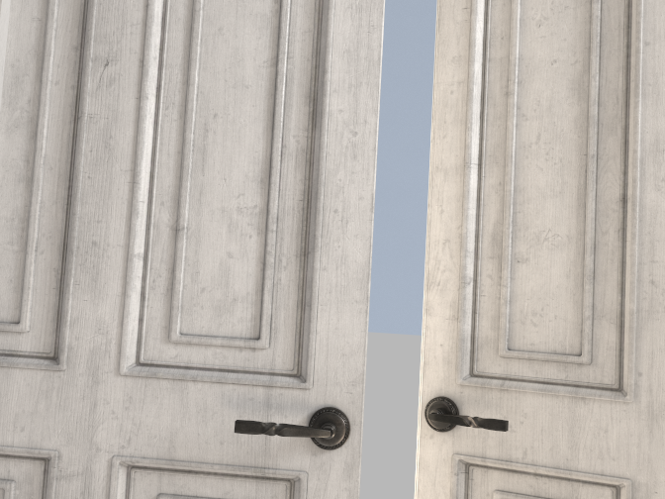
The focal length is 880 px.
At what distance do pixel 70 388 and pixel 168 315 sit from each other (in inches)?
9.4

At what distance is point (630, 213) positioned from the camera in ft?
6.23

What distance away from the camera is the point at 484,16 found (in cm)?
209

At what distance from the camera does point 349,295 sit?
170cm

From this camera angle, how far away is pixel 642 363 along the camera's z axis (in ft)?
6.11

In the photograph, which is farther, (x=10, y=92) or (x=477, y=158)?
(x=477, y=158)

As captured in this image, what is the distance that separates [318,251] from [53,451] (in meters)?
0.65

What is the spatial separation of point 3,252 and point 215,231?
0.44m

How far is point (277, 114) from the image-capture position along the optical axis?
1744 mm

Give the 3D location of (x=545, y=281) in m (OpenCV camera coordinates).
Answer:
(0.47, 0.07, 1.98)

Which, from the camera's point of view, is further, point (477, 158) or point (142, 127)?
point (477, 158)

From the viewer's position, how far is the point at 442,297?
81.3 inches

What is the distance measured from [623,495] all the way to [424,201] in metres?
41.1

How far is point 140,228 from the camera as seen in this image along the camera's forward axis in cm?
174

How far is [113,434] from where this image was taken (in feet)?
5.61

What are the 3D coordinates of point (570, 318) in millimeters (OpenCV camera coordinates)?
(518, 149, 1954)

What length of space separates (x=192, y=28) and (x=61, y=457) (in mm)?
897

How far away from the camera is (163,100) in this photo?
177 centimetres

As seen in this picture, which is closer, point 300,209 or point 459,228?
point 300,209

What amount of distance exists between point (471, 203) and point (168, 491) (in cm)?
93

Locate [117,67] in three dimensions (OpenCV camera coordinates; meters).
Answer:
(-0.44, -0.37, 1.76)
